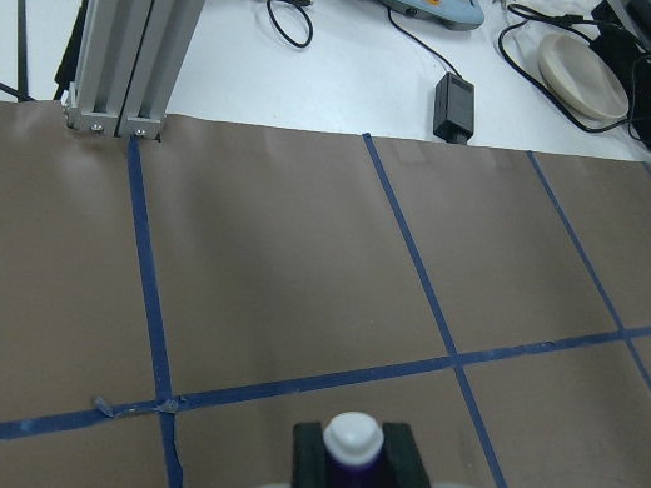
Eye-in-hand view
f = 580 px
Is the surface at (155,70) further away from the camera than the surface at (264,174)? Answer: no
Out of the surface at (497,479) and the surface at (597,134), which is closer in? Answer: surface at (497,479)
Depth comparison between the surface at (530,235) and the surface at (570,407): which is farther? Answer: surface at (530,235)
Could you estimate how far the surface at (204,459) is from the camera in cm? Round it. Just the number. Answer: 35
